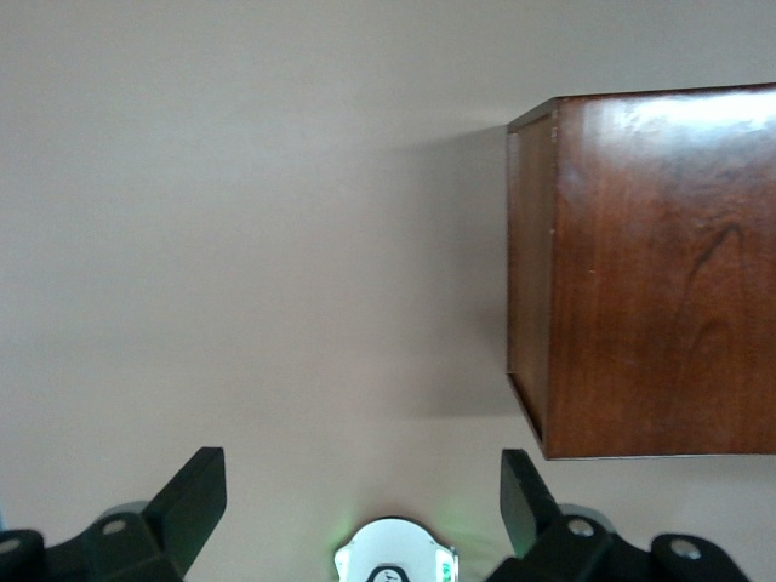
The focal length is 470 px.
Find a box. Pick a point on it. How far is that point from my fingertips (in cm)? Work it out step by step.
Where the fingertips would meet: pixel (362, 473), depth ~ 16.4 cm
Box: pixel (655, 267), depth ~ 42.1 cm
Ahead = object depth - fingertip depth = 42.1 - 16.4 = 25.7 cm
Right of the fingertips ~ 24.8 cm
Down from the fingertips ~ -8.8 cm
Distance = sqrt(ahead**2 + right**2 + down**2) = sqrt(25.7**2 + 24.8**2 + (-8.8)**2) = 36.8 cm
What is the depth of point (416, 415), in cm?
69.7
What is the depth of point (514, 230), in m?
0.581
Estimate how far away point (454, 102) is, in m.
0.592
